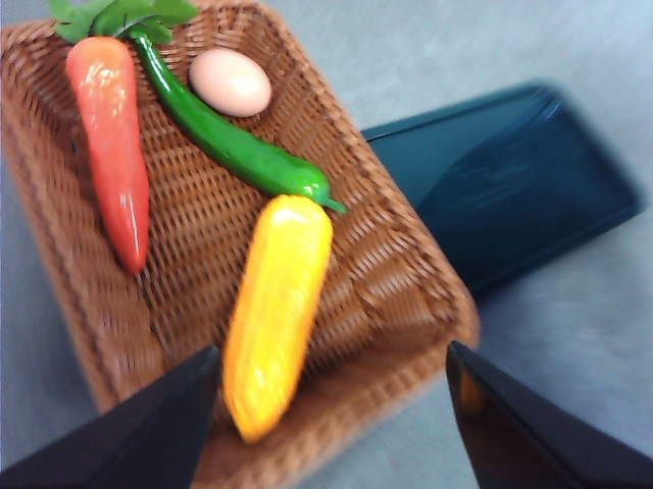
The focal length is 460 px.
(1) Is the green pepper at x=261, y=163 less than 3 inches from the gripper's fingertips? Yes or no?
Solution: No
(2) How far would the fingers have to move in a straight line to touch the corn at x=278, y=301 in inches?
Solution: 5.5 inches
(3) Robot, how far forward along the approach axis is the brown wicker basket at x=395, y=303 from your fingertips in inches?
Solution: 6.5 inches
(4) Tell me which way, left or right, the TCP should go for the brown wicker basket at x=395, y=303.
Solution: Right
